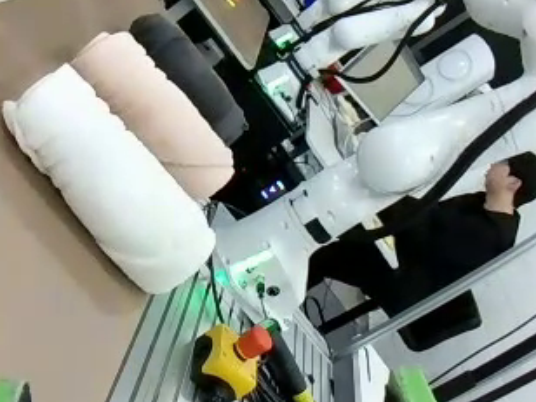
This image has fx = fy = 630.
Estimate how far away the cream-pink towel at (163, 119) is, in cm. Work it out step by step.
True size ≈ 21.1 cm
Opposite edges: (92, 40), (223, 185)
Size in pixels = √((223 - 92)² + (185 - 40)²) = 195 px
Depth = focal length · true size / size in pixels = 630 · 21.1 / 195 = 68.2 cm
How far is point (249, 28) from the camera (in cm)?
229.1
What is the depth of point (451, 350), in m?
3.118
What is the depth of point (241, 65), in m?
1.965
